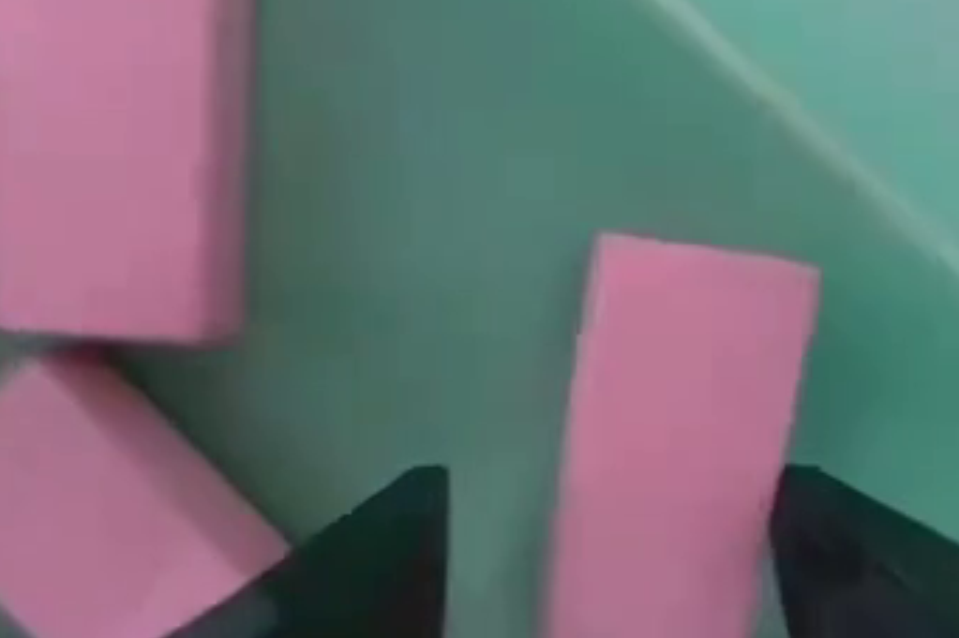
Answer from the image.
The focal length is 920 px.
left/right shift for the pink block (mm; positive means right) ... 3
